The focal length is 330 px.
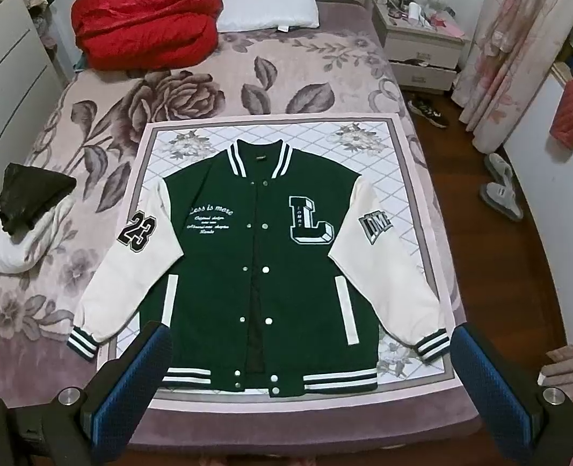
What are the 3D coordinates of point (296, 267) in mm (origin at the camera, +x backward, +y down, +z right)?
(-759, 79, 22)

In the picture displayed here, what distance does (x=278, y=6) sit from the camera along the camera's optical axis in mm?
1269

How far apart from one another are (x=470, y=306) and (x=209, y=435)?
1.060 meters

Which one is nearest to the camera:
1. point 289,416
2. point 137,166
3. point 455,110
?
point 289,416

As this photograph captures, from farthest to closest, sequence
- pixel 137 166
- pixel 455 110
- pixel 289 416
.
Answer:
1. pixel 455 110
2. pixel 137 166
3. pixel 289 416

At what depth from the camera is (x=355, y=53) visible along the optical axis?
119.8 cm

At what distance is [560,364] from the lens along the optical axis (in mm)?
909

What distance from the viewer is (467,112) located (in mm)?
1534

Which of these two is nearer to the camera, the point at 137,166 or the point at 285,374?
the point at 285,374

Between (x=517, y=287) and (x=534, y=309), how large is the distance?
13.2 centimetres

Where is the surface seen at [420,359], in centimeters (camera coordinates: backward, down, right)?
(-67.2, 29.0, 30.0)

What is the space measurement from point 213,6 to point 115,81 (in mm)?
522

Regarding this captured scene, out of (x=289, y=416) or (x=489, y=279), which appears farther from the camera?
(x=489, y=279)

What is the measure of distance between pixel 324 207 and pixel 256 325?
338 mm

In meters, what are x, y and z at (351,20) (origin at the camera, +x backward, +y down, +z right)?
(-1.331, -1.012, 0.292)

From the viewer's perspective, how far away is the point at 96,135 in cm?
100.7

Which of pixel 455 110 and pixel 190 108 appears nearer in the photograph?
pixel 190 108

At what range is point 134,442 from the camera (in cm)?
57.5

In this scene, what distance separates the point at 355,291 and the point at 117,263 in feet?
1.948

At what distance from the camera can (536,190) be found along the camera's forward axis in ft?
4.049

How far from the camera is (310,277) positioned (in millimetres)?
747

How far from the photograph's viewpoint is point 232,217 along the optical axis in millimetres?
834

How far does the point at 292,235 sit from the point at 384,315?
0.286 m
